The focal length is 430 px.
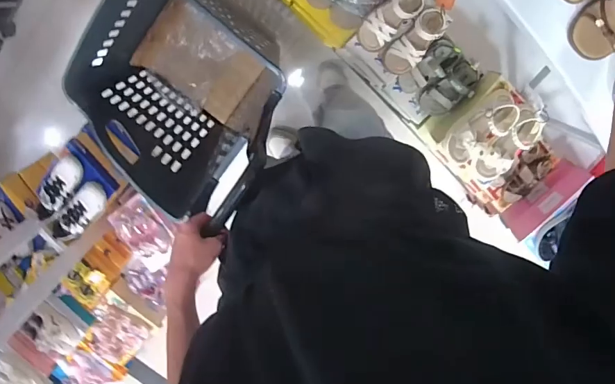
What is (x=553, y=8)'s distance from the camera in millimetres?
507

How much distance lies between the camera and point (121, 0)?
85.2 centimetres

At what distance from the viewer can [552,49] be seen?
0.532 meters

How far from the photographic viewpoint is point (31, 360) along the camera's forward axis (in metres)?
1.274

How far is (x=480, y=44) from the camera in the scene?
117.6 centimetres

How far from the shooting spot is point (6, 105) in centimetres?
137.5

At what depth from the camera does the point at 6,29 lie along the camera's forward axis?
1223mm

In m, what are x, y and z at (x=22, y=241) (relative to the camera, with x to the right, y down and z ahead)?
(-0.848, 0.171, 1.056)

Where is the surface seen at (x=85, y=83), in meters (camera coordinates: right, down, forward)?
(-0.553, -0.247, 0.926)

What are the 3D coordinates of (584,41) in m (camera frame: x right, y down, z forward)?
(0.405, -0.214, 0.500)

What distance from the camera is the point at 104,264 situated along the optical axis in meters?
1.270

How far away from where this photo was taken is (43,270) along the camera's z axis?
3.465 feet
